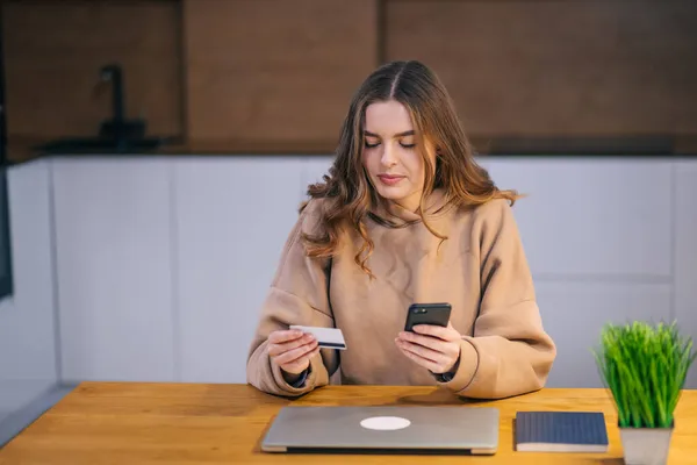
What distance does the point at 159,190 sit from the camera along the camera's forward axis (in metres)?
4.16

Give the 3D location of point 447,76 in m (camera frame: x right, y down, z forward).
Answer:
(0.41, -0.64, 4.82)

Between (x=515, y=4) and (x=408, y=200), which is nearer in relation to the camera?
(x=408, y=200)

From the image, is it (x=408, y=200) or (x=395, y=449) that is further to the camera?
(x=408, y=200)

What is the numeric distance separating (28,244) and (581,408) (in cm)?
250

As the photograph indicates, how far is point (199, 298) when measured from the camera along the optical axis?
4.20 metres

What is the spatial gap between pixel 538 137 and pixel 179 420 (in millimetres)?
2989

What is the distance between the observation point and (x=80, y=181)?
13.7ft

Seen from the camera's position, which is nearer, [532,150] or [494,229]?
[494,229]

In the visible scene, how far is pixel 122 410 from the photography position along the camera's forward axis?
217 centimetres

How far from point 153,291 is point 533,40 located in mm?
1839

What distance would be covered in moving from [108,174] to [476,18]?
64.6 inches

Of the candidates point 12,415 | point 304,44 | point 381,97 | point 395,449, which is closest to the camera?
point 395,449

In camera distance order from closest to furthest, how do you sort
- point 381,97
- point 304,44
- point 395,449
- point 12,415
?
point 395,449 < point 381,97 < point 12,415 < point 304,44

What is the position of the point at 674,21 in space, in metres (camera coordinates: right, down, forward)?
(1.30, -0.84, 4.68)

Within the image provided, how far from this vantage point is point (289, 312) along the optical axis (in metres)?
2.40

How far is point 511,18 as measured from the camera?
15.6ft

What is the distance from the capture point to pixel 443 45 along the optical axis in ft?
15.8

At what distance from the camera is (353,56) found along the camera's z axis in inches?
187

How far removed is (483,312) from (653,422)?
24.7 inches

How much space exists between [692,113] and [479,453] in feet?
10.4

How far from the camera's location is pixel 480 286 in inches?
95.9

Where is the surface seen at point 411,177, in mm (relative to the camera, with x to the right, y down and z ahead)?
(129, -112, 2379)
